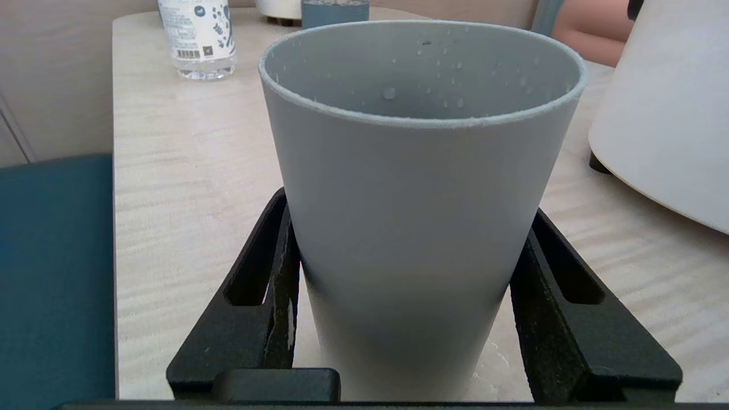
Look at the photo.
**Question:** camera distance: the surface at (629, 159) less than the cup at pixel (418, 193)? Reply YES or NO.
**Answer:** NO

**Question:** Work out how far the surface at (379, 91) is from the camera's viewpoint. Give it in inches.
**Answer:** 4.8 inches

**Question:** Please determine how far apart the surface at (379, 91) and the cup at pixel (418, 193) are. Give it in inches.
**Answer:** 2.4 inches

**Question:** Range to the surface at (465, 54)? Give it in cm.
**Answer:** 12.1 centimeters

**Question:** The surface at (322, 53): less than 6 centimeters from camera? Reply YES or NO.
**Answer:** NO

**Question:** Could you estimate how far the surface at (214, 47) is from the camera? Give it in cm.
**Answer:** 42.7 centimeters

